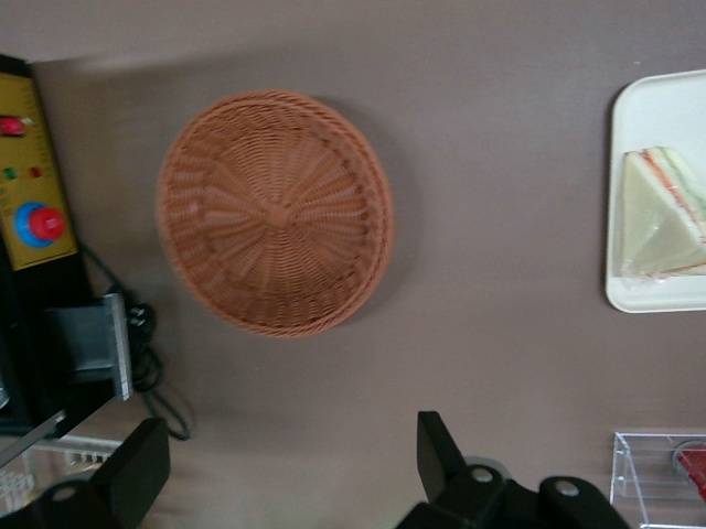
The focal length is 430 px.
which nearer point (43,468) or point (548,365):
Point (548,365).
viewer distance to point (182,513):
73.2 cm.
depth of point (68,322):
56.8 cm.
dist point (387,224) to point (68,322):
44.5 cm.
